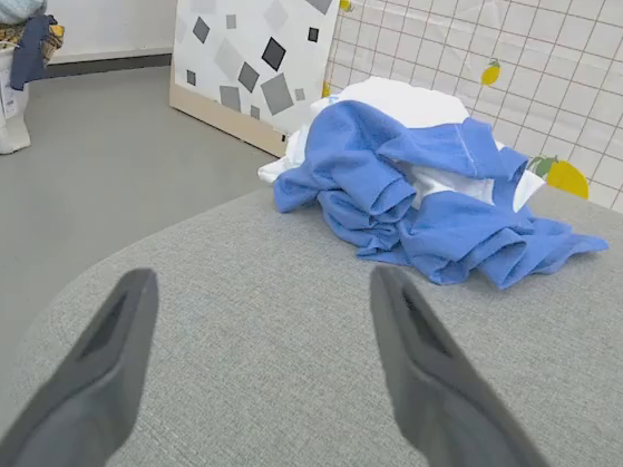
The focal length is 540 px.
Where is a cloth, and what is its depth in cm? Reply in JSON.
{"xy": [451, 236], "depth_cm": 35.3}
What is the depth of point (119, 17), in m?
1.83
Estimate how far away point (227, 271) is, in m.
0.37
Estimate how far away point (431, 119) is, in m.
0.41
